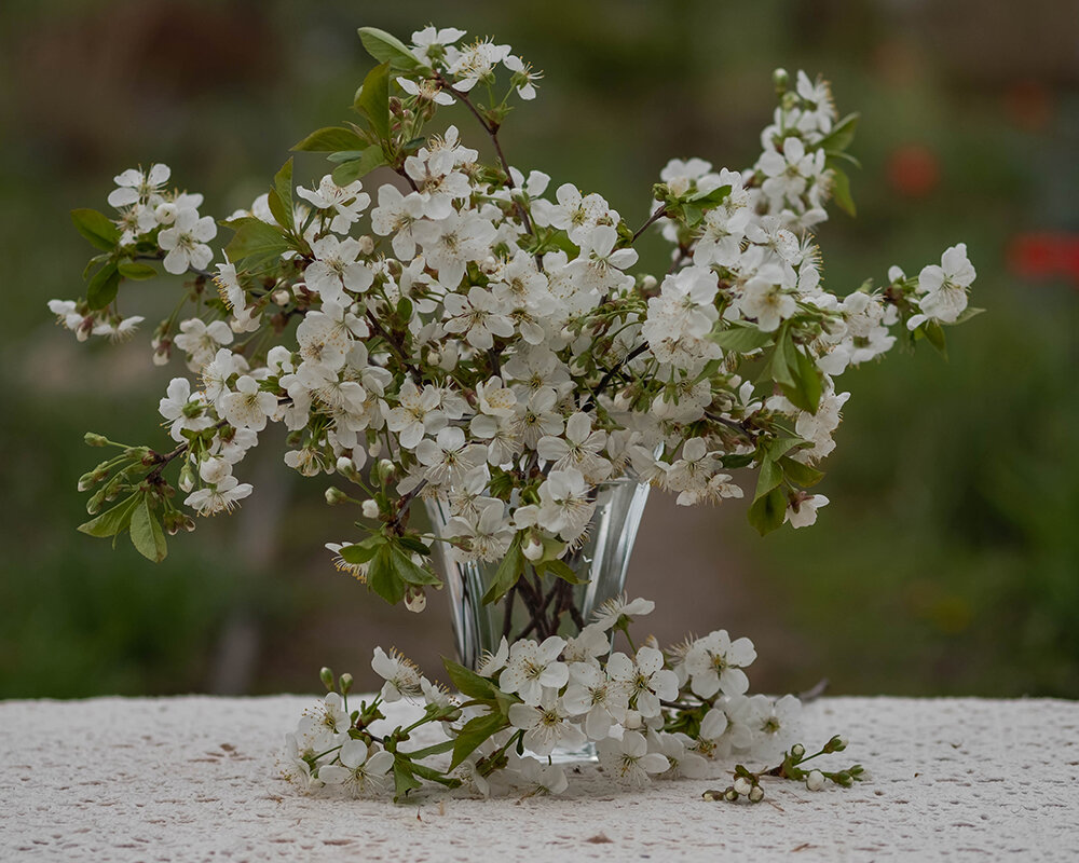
**Can you estimate how wide the clear glass vase located at (550, 589) actually is? Roughly is fine.**
About 4 inches across.

**Can you estimate how wide the cherry blossom flower located at (188, 242) actually is? Roughly is fine.**
About 1 inch across.

